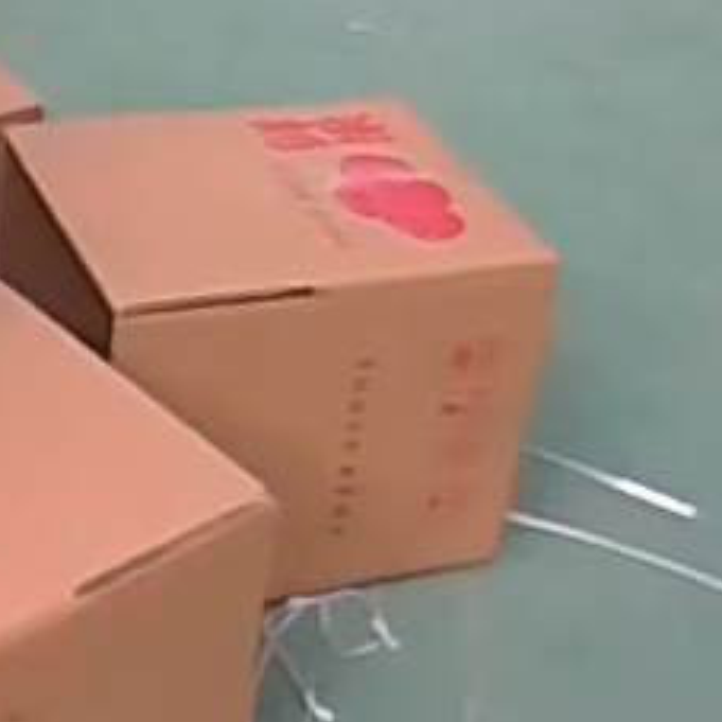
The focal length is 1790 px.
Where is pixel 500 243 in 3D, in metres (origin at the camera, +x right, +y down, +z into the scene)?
(0.105, -0.088, 1.348)

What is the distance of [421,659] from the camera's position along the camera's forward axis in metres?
1.398

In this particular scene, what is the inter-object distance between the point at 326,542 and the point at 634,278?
785mm

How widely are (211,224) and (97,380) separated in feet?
0.750

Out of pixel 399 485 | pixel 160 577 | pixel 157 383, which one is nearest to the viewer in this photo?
pixel 160 577

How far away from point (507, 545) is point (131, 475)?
0.539 m

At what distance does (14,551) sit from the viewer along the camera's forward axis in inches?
39.60

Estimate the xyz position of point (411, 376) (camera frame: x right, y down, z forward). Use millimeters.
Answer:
(38, 12, 1349)

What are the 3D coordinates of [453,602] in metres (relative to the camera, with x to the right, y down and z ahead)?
(0.074, 0.195, 1.456)

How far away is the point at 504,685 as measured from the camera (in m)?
1.402

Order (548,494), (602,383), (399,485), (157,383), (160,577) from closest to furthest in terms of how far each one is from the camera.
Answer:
(160,577) < (157,383) < (399,485) < (548,494) < (602,383)

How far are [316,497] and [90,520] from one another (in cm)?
36.8

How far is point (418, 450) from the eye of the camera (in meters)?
1.392

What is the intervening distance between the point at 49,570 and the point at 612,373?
110.5 centimetres

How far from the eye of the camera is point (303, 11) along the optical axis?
8.594 ft

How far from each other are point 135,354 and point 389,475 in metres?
0.251

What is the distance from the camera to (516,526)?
60.72 inches

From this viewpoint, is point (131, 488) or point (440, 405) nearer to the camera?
point (131, 488)

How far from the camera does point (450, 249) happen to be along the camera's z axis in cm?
132.9

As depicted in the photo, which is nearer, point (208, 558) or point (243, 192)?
point (208, 558)

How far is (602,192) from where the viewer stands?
2.186 metres

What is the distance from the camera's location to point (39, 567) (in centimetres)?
100.1
